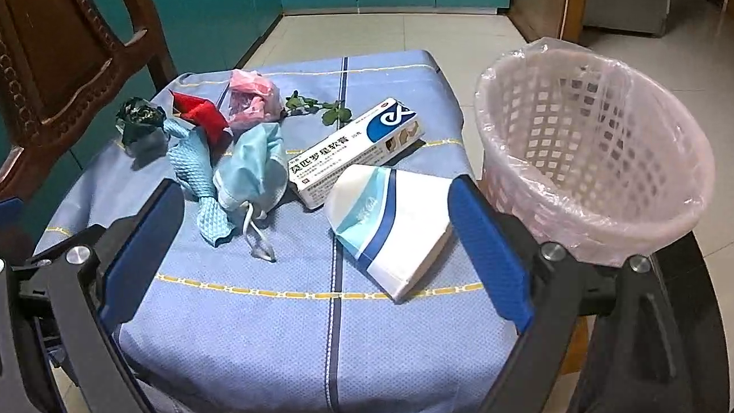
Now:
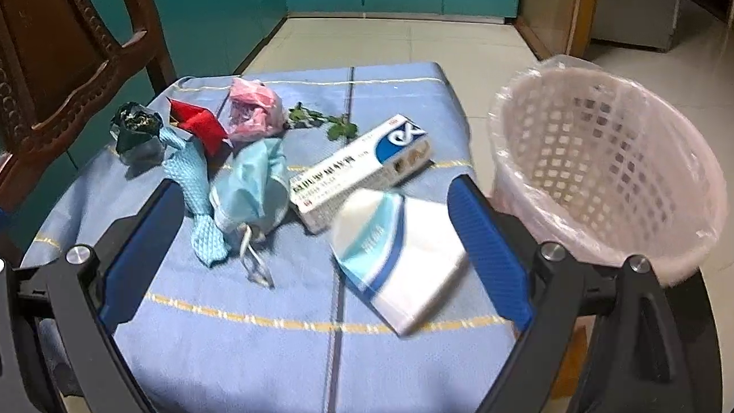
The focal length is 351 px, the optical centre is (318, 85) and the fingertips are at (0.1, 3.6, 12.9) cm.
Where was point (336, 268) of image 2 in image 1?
[334, 241]
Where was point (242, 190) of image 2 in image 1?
[243, 169]
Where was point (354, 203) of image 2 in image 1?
[348, 177]
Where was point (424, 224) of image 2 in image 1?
[413, 194]
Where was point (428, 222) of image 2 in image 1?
[417, 192]
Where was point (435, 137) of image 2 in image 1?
[425, 117]
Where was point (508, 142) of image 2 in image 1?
[494, 119]
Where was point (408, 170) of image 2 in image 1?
[399, 148]
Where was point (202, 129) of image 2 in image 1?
[204, 118]
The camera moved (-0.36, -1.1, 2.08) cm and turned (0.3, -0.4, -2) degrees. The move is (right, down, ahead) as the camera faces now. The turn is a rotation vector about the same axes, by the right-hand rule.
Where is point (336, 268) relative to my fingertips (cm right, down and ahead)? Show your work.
Same point in image 1: (334, 241)
Lens distortion: too large to triangulate
Depth by eye ≈ 23.0 cm
Right of the camera ≈ 1.3 cm
Down from the camera ≈ 13.3 cm
From the fingertips = (right, down, depth) − fingertips = (1.3, 13.3, 23.0) − (0.1, 3.6, 12.9) = (1.2, 9.7, 10.1) cm
Is that point where the fingertips would close? no
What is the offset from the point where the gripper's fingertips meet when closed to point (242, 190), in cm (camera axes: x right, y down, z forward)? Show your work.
Same point in image 1: (243, 169)
Lens distortion: too large to triangulate
Depth by eye ≈ 24.0 cm
Right of the camera ≈ -5.5 cm
Down from the camera ≈ 7.6 cm
From the fingertips = (right, down, depth) − fingertips = (-5.5, 7.6, 24.0) − (0.1, 3.6, 12.9) = (-5.6, 4.0, 11.1) cm
Is that point where the fingertips would close? no
